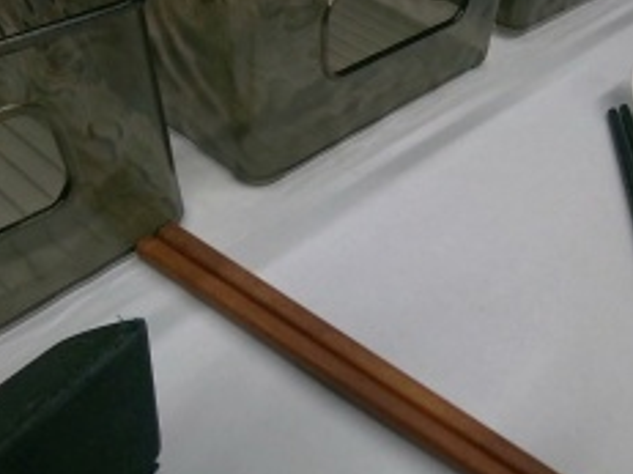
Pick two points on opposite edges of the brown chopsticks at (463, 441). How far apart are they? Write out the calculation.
Real size ~ 1.3 cm
Opposite edges: (451, 461), (476, 422)
Size in pixels = sqrt((476 - 451)**2 + (461 - 422)**2) = 46 px
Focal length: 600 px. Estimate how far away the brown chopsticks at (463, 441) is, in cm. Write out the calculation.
Depth = focal length * real size / size in pixels = 600 * 1.3 / 46 = 17.0 cm
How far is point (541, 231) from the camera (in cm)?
22.0
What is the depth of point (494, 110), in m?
0.268
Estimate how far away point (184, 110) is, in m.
0.219
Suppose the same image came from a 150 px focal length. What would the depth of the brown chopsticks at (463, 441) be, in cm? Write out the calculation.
Depth = focal length * real size / size in pixels = 150 * 1.3 / 46 = 4.2 cm
